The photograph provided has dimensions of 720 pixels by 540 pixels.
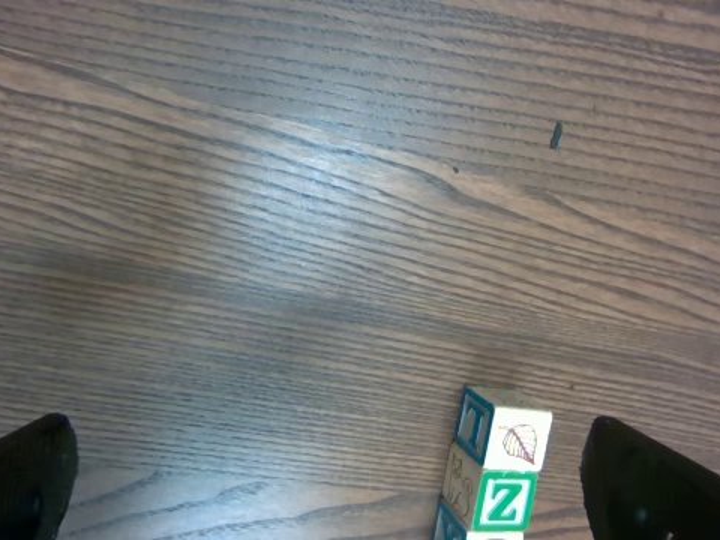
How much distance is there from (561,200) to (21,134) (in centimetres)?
24.6

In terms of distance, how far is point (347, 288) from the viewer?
0.227m

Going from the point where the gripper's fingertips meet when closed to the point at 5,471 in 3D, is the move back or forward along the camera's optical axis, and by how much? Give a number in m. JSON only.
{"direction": "back", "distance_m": 0.025}

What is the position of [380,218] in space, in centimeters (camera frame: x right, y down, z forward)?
(0.9, -2.4, 22.8)

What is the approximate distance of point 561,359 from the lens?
26.7 centimetres

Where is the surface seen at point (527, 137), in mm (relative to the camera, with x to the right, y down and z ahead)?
(81, -65, 245)

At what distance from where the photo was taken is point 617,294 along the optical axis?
0.272m

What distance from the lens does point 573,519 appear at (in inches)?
11.16

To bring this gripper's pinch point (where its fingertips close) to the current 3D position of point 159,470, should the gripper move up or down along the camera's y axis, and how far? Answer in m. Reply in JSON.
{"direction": "down", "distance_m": 0.056}

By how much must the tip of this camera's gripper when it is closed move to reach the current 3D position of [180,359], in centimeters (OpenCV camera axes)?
(-7.1, 0.5, 11.4)

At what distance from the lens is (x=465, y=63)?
0.231 m

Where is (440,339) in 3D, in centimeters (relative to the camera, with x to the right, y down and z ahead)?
(3.9, 3.4, 24.5)

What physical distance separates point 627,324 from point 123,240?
0.856 ft

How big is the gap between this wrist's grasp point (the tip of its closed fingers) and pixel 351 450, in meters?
0.153

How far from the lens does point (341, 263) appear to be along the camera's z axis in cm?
22.5

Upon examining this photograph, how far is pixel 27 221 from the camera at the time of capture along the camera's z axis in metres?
0.184

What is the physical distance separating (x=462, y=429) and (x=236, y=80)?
19.4cm

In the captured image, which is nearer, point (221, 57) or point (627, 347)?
point (221, 57)

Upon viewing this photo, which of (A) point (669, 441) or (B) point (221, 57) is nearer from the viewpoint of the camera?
(B) point (221, 57)

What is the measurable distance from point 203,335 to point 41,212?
0.270 ft

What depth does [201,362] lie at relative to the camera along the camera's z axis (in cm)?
21.2

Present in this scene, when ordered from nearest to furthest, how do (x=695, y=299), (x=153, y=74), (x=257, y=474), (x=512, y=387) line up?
1. (x=153, y=74)
2. (x=257, y=474)
3. (x=512, y=387)
4. (x=695, y=299)

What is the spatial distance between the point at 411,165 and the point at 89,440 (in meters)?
0.188

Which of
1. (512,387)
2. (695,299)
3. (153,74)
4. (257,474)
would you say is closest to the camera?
(153,74)

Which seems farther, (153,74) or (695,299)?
(695,299)

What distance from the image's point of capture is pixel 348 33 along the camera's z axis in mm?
213

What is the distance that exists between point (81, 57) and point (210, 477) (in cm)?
18.8
